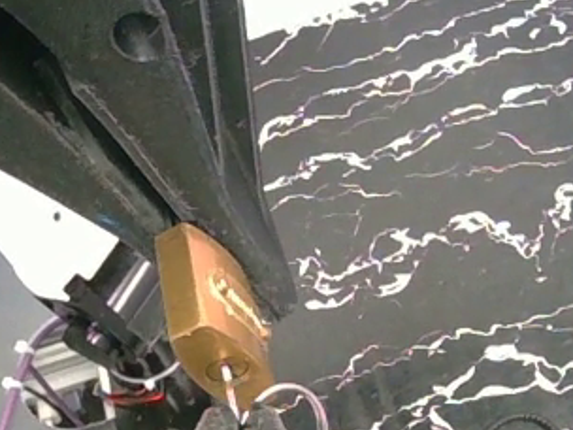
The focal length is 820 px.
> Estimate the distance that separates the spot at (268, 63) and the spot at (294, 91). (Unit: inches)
Around 1.7 inches.
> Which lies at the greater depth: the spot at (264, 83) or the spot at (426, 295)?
The spot at (264, 83).
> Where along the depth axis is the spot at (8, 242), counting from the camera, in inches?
Around 17.3 inches.
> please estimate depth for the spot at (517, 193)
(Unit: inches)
Around 24.5 inches.
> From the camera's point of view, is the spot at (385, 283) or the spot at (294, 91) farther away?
The spot at (294, 91).
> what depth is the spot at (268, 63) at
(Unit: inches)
Around 28.9 inches.
